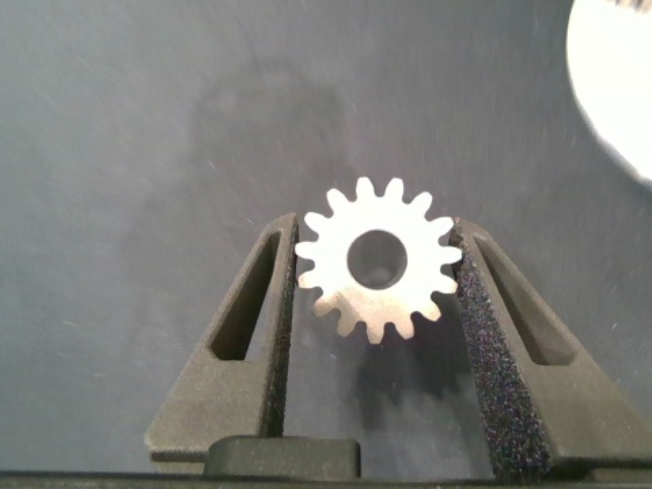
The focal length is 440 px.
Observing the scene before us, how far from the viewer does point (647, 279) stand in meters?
0.165

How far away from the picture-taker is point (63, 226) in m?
0.187

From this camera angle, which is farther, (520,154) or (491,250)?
(520,154)

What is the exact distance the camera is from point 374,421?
0.544 ft

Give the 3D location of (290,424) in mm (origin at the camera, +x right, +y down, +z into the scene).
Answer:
(-14, 69, 168)

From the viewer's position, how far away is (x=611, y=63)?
170 millimetres

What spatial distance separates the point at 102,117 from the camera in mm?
193

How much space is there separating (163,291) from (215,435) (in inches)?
4.93

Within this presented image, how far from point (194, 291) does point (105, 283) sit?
38 mm

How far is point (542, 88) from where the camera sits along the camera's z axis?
0.179 metres

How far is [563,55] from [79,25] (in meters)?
0.212

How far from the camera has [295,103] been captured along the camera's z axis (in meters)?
0.186

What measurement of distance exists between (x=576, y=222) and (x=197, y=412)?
16.1 centimetres

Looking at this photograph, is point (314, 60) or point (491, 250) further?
point (314, 60)

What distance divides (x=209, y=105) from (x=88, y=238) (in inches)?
2.97

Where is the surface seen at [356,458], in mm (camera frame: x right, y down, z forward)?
(4, 29, 60)

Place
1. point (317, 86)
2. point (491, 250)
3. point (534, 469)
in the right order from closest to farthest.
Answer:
point (534, 469) → point (491, 250) → point (317, 86)

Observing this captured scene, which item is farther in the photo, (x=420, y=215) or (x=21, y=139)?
(x=21, y=139)

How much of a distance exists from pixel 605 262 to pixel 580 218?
2.0cm

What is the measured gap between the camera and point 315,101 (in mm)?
186

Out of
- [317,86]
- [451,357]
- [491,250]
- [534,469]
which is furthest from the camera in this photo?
[317,86]

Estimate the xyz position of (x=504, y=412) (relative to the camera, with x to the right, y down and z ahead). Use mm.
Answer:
(33, 31, 80)

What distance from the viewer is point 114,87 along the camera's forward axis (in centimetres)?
19.4
